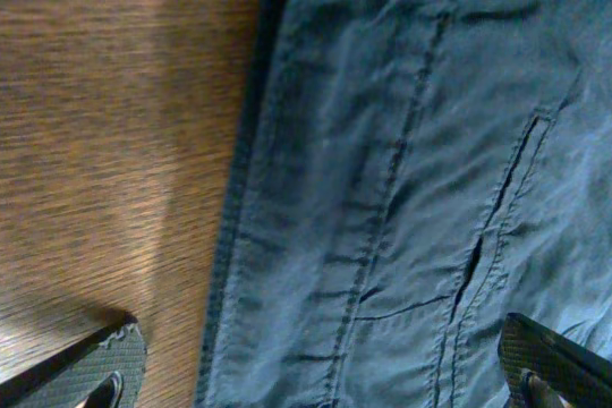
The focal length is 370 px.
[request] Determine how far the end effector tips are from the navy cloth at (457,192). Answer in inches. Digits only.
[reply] 3.2
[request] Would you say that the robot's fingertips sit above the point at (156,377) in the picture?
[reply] yes
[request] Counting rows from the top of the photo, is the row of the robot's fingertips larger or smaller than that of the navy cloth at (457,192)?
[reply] larger
